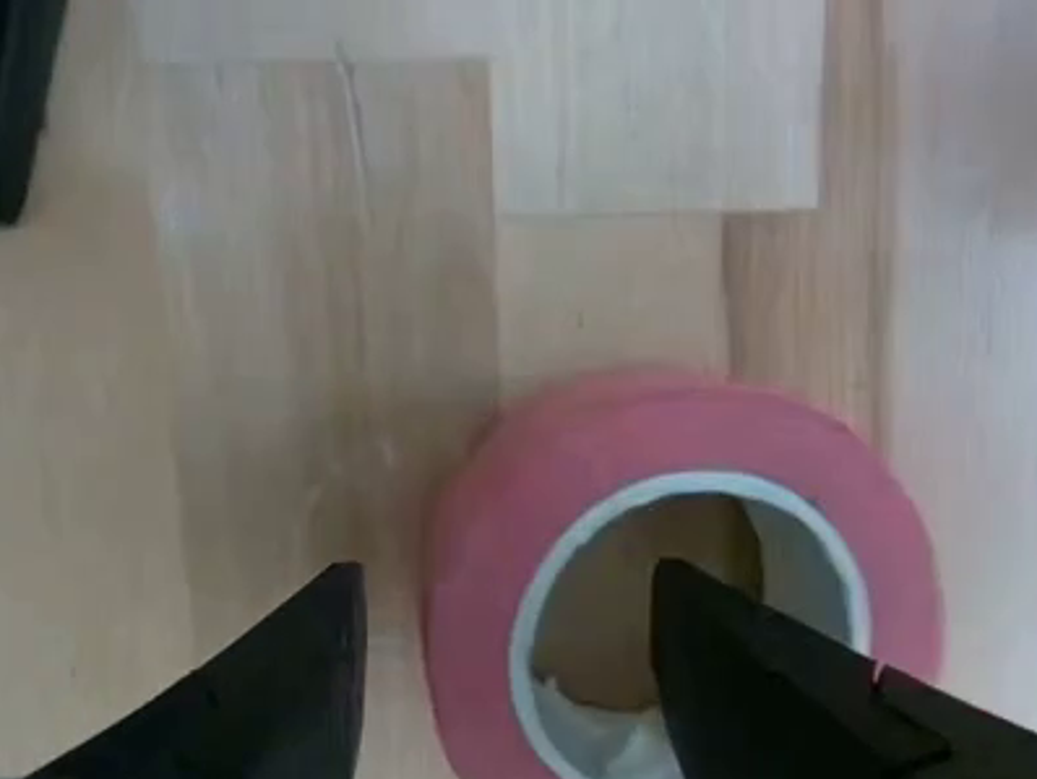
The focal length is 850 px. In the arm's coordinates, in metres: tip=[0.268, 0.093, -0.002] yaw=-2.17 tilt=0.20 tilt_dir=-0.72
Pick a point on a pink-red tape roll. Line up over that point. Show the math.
Pink-red tape roll: at (496, 600)
Spot straight below the gripper: (528, 608)
Offset right in the image ≈ -0.005 m
Offset up in the image ≈ 0.004 m
Image right, in the arm's axes = (cos(yaw), sin(yaw)) = (cos(-2.17), sin(-2.17)) = (-0.564, -0.826)
Image up, in the arm's axes = (-sin(yaw), cos(yaw)) = (0.826, -0.564)
Move = offset right × image right + offset up × image up = -0.005 × (-0.564, -0.826) + 0.004 × (0.826, -0.564) = (0.006, 0.002) m
Target = tip + move = (0.268, 0.093) + (0.006, 0.002) = (0.274, 0.095) m
Length of the move = √(0.006² + 0.002²) = 0.006 m
Lined up before moving (within 0.02 m)? 0.006 < 0.02, so yes
